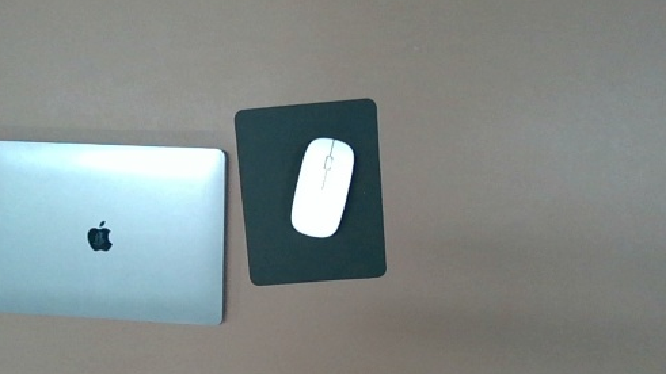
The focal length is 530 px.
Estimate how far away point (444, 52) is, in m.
0.587
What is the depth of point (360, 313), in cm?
64.1
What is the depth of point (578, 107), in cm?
59.0
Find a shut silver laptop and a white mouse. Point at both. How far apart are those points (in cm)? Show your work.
Shut silver laptop: at (101, 231), depth ~ 63.0 cm
White mouse: at (323, 186), depth ~ 59.4 cm
Offset across the image ~ 27.0 cm
Depth offset = 63.0 - 59.4 = 3.6 cm
Total distance = sqrt(offset across the image**2 + depth offset**2) = sqrt(27.0**2 + 3.6**2) = 27.2 cm
